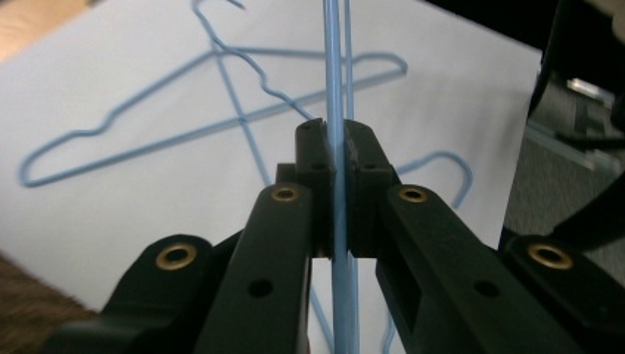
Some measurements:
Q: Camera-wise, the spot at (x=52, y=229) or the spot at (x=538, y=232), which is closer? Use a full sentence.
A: When the spot at (x=52, y=229) and the spot at (x=538, y=232) are compared by distance to the camera, the closer is the spot at (x=52, y=229).
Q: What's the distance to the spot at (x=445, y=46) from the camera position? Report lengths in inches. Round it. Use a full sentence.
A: Measured from the camera, the spot at (x=445, y=46) is 16 in away.
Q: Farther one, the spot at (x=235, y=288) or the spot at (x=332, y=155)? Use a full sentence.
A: Between the spot at (x=235, y=288) and the spot at (x=332, y=155), the greater distance from the camera belongs to the spot at (x=332, y=155).
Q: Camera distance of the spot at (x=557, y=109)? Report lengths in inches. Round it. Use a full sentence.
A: In camera coordinates, the spot at (x=557, y=109) has a depth of 52 in.
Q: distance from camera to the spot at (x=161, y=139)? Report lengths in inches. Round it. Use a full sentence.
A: The spot at (x=161, y=139) appears at a camera distance of 12 in.
